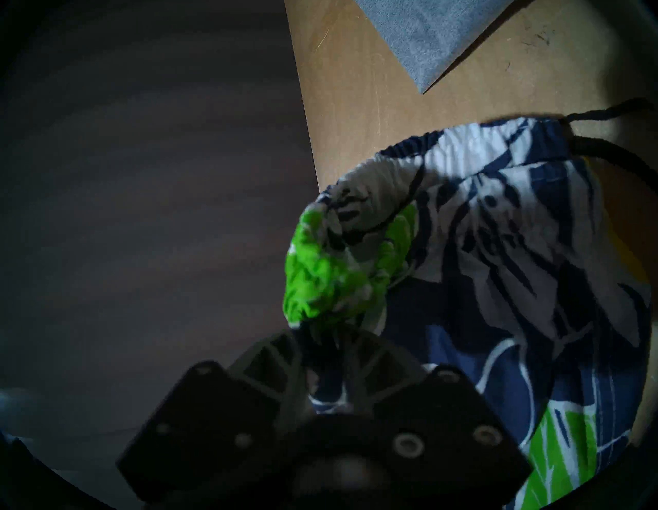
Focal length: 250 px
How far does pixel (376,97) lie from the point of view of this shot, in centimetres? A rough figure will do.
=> approx. 20 cm
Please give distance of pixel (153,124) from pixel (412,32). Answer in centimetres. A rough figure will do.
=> approx. 78 cm
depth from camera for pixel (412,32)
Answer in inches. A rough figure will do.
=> approx. 5 in
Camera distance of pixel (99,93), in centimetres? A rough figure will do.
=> approx. 56 cm
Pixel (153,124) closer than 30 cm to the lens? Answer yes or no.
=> no
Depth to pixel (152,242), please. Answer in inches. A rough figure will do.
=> approx. 27 in
